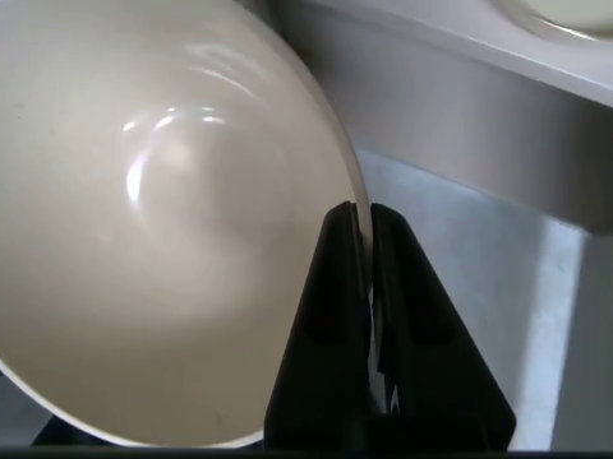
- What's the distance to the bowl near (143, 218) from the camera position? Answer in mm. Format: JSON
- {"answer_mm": 195}
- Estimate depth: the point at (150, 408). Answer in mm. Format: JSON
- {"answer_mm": 162}
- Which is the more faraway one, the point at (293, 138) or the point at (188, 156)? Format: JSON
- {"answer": "point at (188, 156)"}
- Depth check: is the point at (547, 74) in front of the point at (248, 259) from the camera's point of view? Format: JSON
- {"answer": false}
